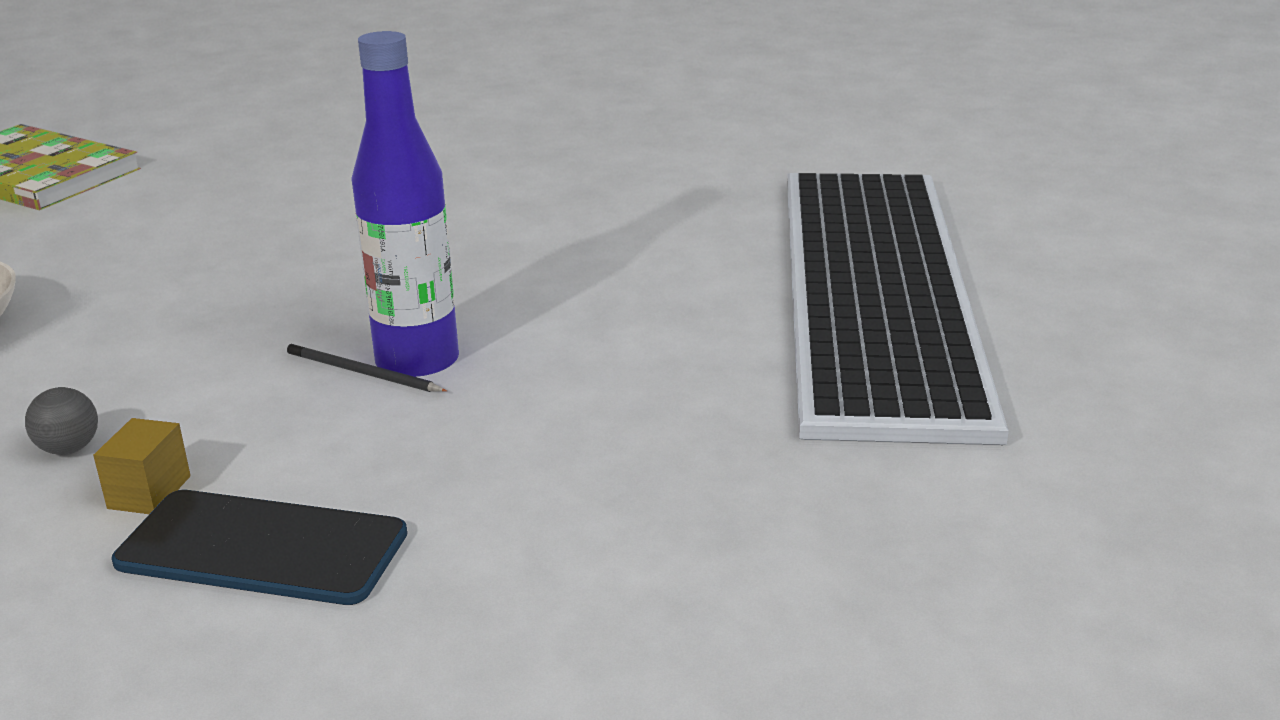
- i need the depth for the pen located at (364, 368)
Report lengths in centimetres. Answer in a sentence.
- From the viewpoint of this photo, the pen located at (364, 368) is 94 cm away.
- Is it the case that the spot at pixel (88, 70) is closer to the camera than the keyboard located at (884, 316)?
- No
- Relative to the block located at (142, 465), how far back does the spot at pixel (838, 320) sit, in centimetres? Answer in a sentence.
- From the camera, the spot at pixel (838, 320) is more distant than the block located at (142, 465) by 18 cm.
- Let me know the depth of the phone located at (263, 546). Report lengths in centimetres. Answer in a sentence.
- In camera coordinates, the phone located at (263, 546) has a depth of 76 cm.
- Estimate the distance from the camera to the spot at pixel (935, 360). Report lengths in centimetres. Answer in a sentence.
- The photo places the spot at pixel (935, 360) at a depth of 91 cm.
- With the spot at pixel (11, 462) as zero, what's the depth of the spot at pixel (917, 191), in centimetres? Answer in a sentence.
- The front-to-back separation from the spot at pixel (11, 462) back to the spot at pixel (917, 191) is 32 cm.
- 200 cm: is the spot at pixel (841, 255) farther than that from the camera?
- No
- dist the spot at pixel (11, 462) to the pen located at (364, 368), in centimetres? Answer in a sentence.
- In the real scene, the spot at pixel (11, 462) and the pen located at (364, 368) are separated by 23 cm, point to point.
